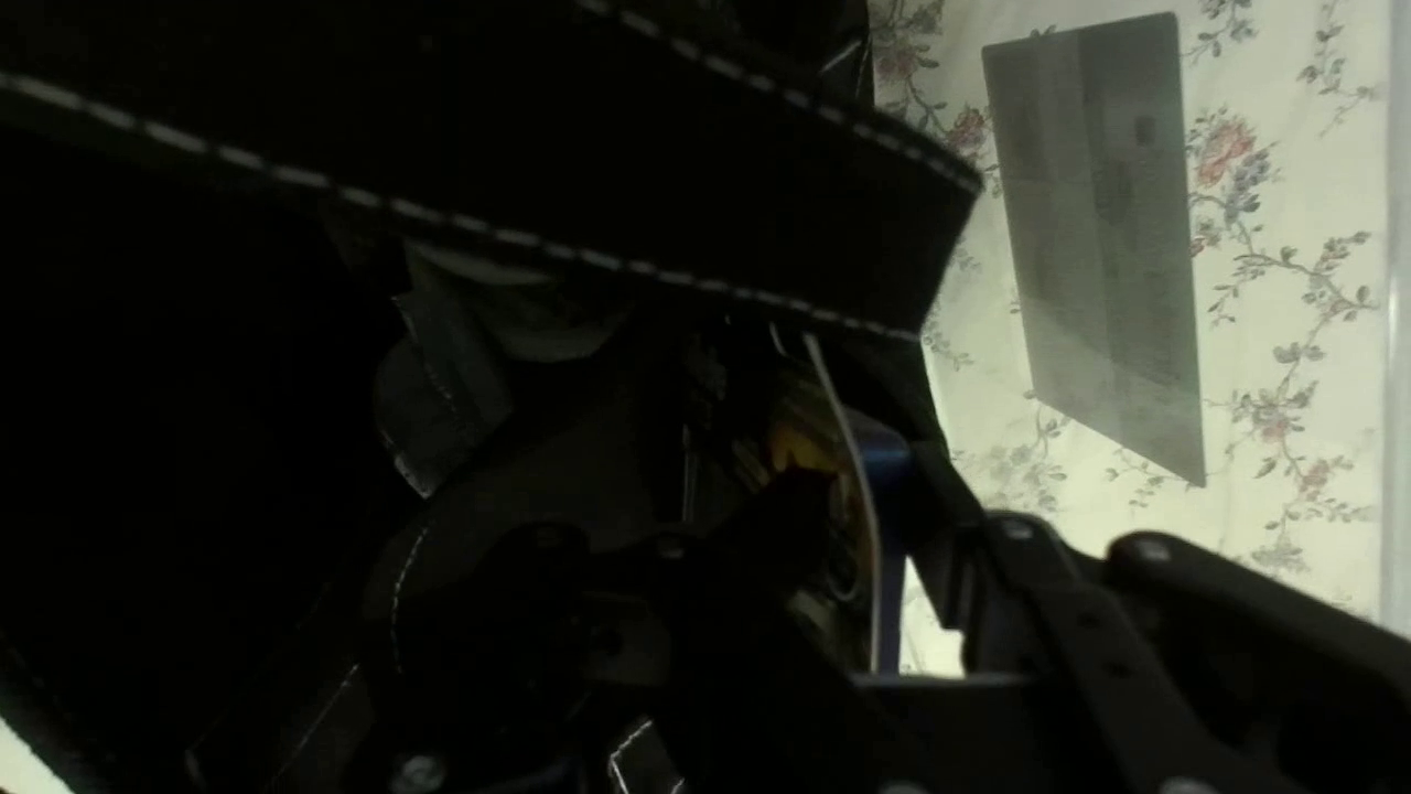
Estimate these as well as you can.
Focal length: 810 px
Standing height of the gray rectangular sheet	7.6 in.
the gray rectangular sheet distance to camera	10.4 in.
